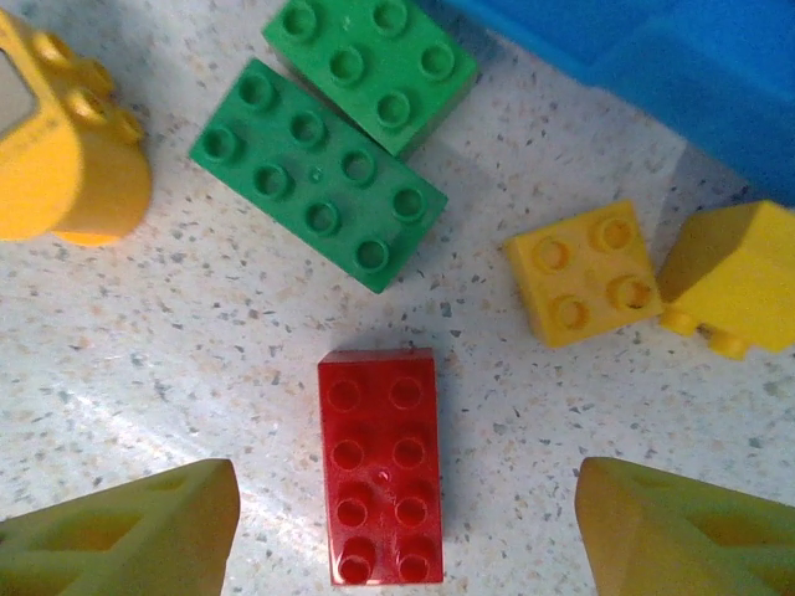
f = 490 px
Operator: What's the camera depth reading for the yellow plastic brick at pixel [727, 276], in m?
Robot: Approx. 0.12m
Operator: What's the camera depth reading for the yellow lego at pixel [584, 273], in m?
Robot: Approx. 0.13m
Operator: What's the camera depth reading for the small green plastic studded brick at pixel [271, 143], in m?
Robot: Approx. 0.13m
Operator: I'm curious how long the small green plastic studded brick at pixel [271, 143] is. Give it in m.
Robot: Approx. 0.06m
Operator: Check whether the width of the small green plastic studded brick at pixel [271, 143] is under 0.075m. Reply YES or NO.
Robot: YES
